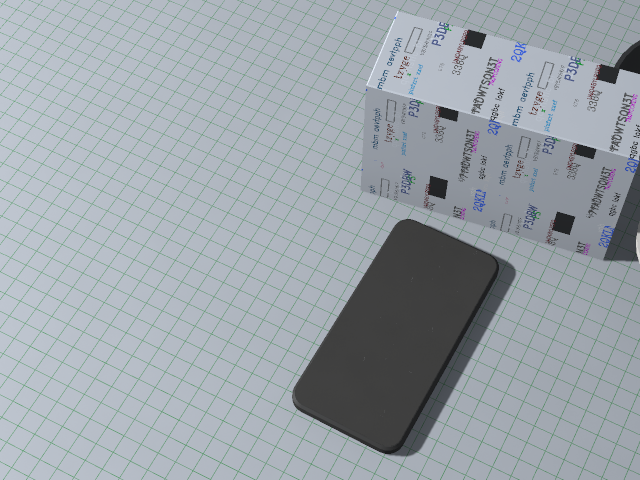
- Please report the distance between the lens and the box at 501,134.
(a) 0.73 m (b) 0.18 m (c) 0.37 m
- (a)
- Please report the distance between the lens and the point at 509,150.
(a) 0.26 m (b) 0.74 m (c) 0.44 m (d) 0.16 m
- (b)
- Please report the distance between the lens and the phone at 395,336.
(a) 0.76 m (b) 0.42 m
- (a)
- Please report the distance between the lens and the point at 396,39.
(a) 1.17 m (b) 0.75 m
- (b)
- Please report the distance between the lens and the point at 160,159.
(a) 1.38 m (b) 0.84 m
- (b)
